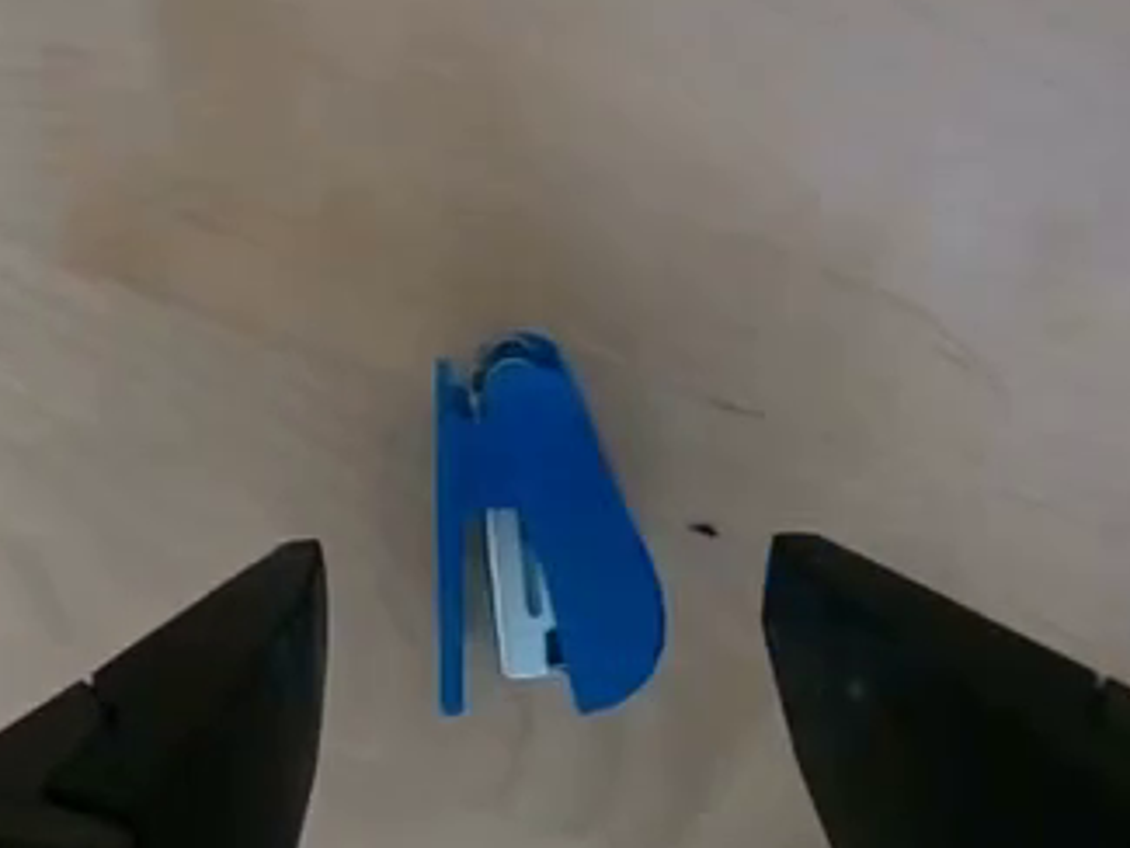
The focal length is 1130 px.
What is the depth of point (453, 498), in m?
0.127
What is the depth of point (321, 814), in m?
0.140
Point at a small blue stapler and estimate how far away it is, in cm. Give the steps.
Location: (533, 530)
Edge pixels: (551, 342), (551, 675)
Apparent size = 675 - 342 = 333 px
Actual size ≈ 3.6 cm
Distance from the camera = focal length × actual size / apparent size = 1130 × 3.6 / 333 = 12.2 cm
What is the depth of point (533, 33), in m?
0.116
